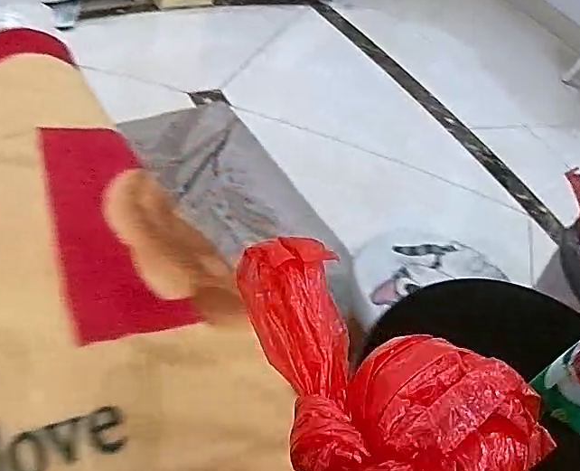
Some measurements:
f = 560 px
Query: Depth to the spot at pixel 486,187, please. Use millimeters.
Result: The depth is 1252 millimeters.
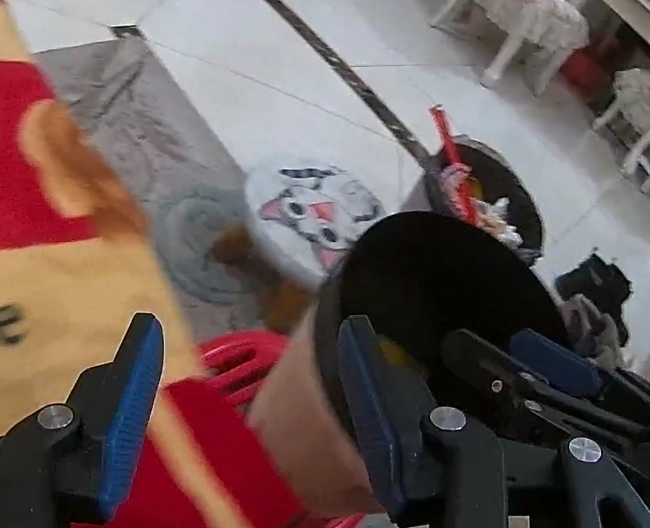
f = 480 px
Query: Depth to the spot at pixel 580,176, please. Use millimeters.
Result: The depth is 1759 millimeters.
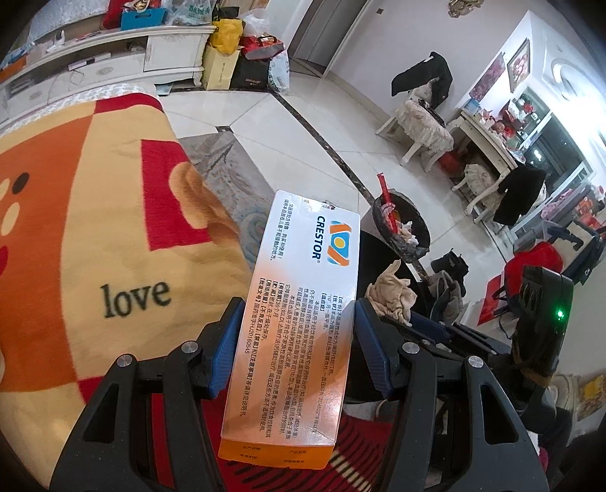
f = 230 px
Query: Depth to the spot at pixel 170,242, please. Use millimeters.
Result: The depth is 163 millimeters.
